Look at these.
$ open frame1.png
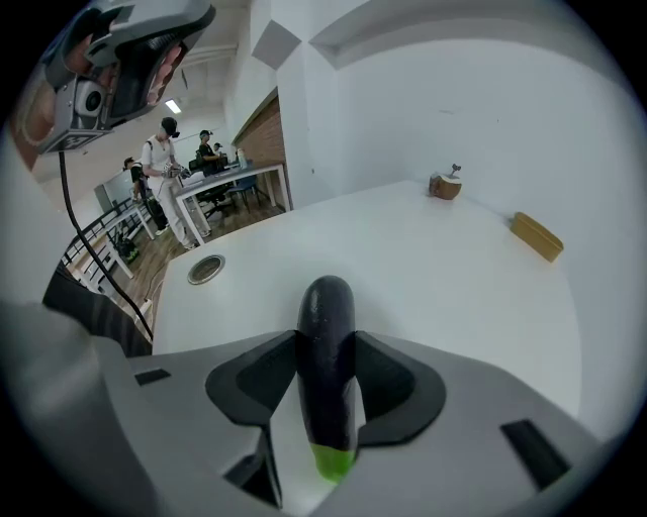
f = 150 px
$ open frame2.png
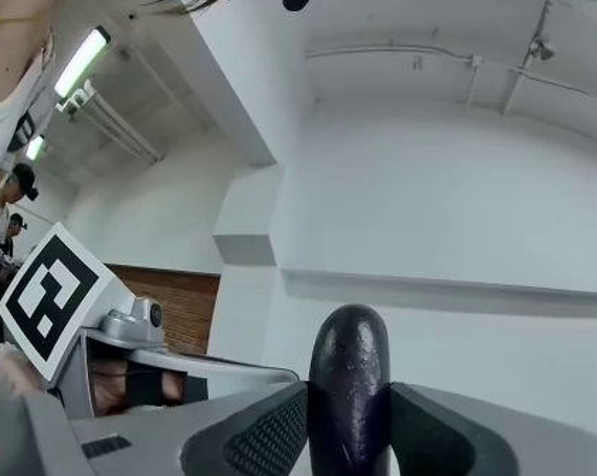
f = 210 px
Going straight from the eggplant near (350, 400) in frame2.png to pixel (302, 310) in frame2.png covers 1314 millimeters.
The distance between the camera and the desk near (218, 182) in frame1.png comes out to 1296 millimeters.
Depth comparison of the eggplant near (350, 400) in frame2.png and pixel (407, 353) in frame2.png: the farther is pixel (407, 353) in frame2.png.
